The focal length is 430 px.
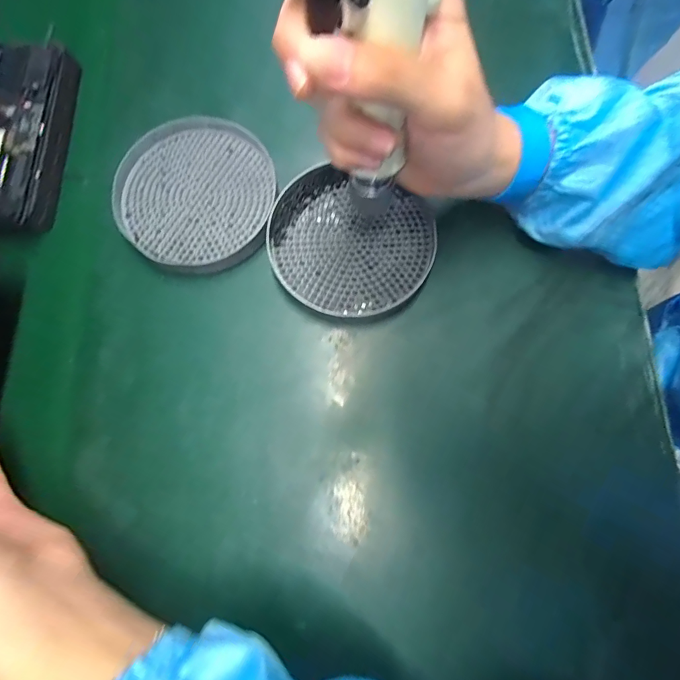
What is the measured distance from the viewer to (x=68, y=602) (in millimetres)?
187

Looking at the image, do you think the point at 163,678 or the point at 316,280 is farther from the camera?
the point at 316,280

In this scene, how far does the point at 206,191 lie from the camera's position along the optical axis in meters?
0.315

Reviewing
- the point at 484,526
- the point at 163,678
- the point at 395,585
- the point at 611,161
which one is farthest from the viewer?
the point at 484,526

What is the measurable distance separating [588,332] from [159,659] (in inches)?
12.60

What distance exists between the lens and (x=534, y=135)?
0.789 feet

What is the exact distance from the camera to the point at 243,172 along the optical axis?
31.7 cm

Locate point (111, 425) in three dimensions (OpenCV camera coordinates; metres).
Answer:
(-0.149, 0.056, 0.279)

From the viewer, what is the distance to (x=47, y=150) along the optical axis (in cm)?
32.1

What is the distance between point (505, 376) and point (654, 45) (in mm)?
603

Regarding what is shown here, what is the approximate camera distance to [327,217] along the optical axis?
30.6 centimetres

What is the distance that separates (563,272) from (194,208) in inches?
10.71

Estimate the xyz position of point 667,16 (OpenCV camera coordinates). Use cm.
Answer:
(42.7, -42.1, 55.7)

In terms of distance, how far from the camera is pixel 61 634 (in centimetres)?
17.7

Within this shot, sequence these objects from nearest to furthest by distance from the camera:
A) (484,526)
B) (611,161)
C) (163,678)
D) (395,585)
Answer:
(163,678) < (611,161) < (395,585) < (484,526)

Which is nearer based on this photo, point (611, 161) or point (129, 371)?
point (611, 161)

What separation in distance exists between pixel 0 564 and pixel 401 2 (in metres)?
0.285

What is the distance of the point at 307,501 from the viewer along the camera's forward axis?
279mm

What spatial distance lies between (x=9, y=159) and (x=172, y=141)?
11.6 centimetres

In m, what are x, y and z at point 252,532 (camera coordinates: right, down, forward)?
(-0.055, 0.120, 0.267)

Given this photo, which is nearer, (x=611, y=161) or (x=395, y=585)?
(x=611, y=161)

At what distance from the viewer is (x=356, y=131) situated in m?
0.203

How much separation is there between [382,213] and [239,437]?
0.184 meters
